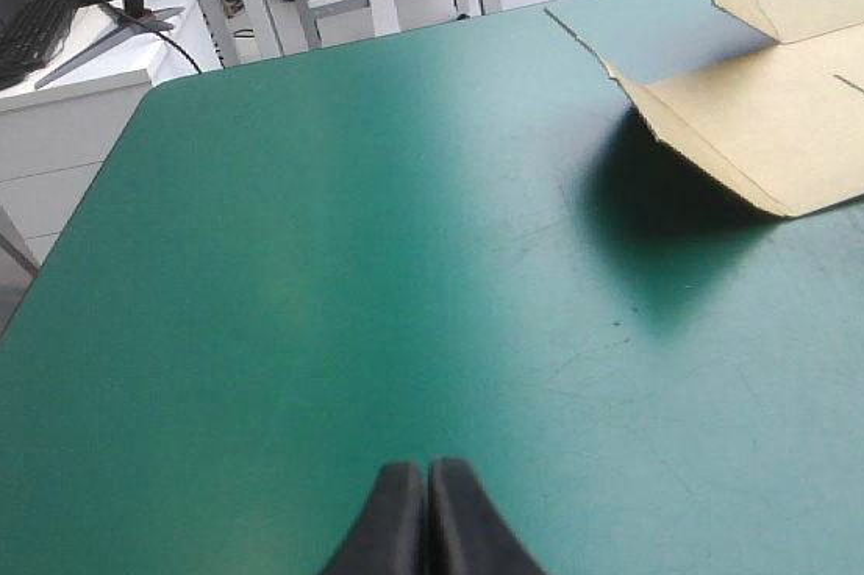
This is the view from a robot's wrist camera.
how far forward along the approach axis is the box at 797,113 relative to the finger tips 15 inches along the approach axis.
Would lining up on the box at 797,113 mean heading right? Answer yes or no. yes
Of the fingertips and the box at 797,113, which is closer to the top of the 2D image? The box at 797,113 is closer to the top edge than the fingertips.
